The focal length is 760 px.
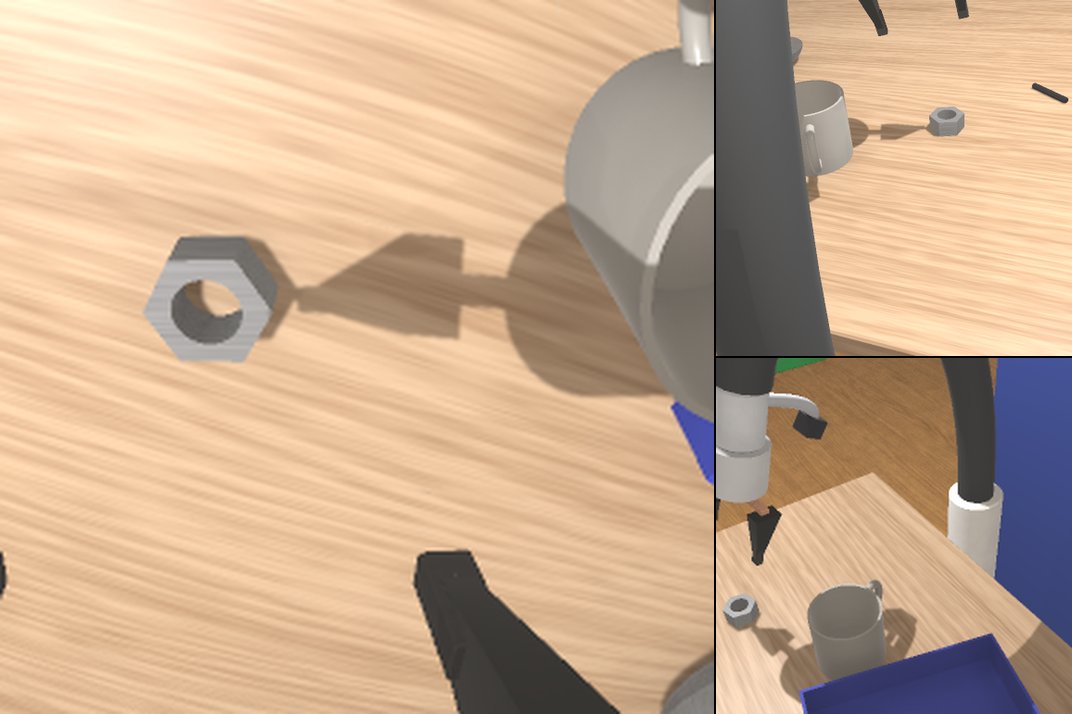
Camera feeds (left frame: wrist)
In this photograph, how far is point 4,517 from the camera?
33.2cm

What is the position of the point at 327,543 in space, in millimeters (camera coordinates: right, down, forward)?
(-12, 83, 332)

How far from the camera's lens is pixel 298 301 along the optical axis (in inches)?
10.58

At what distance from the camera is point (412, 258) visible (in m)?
0.260

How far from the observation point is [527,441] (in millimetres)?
300

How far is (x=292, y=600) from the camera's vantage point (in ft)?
1.162

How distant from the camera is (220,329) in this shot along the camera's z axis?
263 millimetres

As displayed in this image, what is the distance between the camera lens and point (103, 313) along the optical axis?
27.2 centimetres

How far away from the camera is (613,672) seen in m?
0.384

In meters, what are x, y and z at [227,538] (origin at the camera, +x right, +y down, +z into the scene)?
(-0.057, 0.082, 0.332)

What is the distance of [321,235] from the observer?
25.5cm
